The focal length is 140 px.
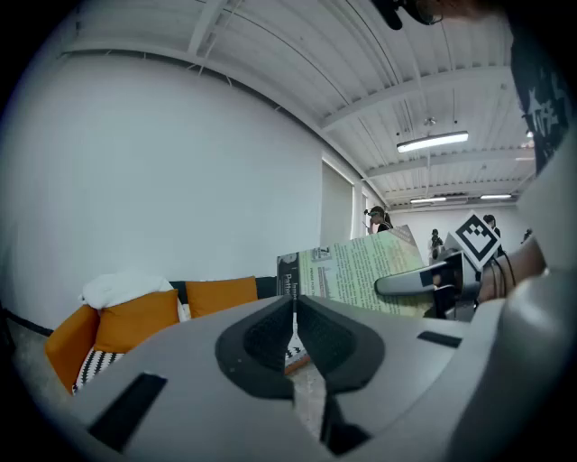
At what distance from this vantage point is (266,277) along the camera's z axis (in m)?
1.277

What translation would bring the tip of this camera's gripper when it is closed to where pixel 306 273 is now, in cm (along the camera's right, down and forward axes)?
(2.1, 2.3, 12.2)

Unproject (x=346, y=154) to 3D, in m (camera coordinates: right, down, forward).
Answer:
(1.059, -1.430, 2.277)

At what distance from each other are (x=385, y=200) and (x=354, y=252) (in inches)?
210.21

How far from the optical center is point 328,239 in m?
2.340

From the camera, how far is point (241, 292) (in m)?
0.934

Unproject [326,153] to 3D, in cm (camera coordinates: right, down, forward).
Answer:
(63.0, -133.0, 214.4)

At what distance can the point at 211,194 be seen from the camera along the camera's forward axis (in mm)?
1011

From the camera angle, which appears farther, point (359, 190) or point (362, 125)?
point (359, 190)

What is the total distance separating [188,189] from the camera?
2.920 ft

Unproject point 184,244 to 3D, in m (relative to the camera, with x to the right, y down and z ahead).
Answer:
(-0.789, 0.109, 0.863)

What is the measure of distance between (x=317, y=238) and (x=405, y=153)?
2623 mm

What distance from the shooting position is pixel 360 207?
3227 mm

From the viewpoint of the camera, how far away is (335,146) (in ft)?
6.866

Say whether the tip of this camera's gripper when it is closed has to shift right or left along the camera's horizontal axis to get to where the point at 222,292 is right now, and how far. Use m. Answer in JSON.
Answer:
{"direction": "left", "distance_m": 0.487}

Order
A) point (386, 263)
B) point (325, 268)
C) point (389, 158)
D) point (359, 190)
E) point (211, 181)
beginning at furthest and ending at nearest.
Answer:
point (359, 190) > point (389, 158) > point (211, 181) > point (325, 268) > point (386, 263)

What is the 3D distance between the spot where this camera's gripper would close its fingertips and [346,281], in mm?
119

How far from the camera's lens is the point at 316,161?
194.3cm

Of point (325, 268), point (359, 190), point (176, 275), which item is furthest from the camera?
point (359, 190)

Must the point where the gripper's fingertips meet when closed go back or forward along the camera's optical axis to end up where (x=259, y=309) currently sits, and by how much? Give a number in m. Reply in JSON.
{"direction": "back", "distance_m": 0.024}

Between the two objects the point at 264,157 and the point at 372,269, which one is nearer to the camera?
the point at 372,269

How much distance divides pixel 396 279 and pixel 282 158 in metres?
1.657

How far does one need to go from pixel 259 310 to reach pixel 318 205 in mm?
1929

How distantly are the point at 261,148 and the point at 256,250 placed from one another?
1.071 metres

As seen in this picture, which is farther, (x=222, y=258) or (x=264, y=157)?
(x=264, y=157)

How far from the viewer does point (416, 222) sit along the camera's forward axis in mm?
3891

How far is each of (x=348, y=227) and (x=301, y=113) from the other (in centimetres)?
237.5
